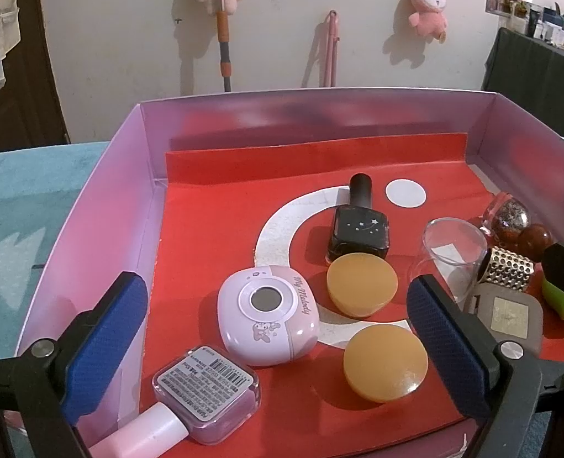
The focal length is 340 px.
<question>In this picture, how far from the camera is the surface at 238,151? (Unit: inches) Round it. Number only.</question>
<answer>9</answer>
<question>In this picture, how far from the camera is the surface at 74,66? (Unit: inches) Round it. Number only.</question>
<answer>39</answer>
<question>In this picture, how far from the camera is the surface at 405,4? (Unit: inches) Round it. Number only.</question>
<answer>39</answer>
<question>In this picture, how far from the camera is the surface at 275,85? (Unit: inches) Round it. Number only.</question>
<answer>46</answer>
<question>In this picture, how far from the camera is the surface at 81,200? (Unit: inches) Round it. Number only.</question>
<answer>5</answer>
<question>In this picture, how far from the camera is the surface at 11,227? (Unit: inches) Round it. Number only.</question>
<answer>8</answer>
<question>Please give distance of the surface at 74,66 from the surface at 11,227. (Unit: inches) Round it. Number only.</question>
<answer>45</answer>
